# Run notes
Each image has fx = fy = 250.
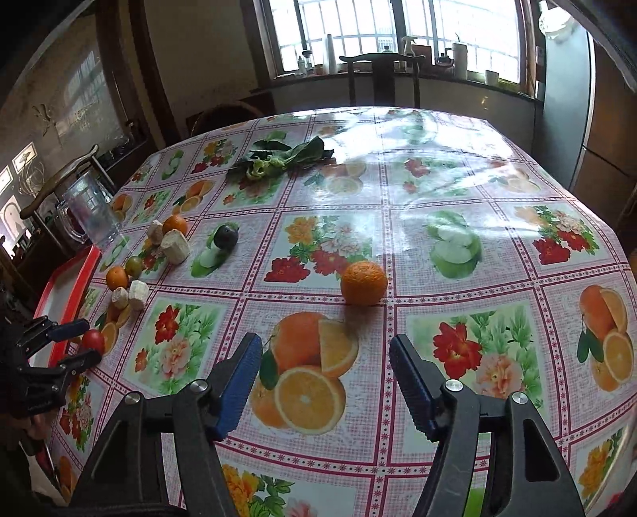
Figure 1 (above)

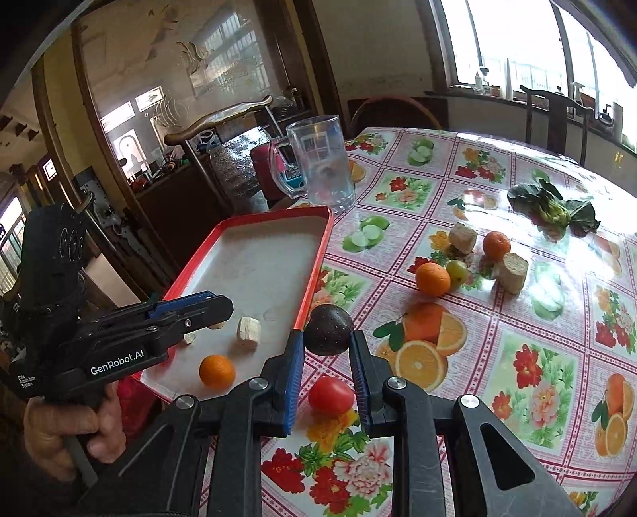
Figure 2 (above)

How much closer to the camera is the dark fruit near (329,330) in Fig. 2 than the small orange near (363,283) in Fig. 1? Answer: 5.1 cm.
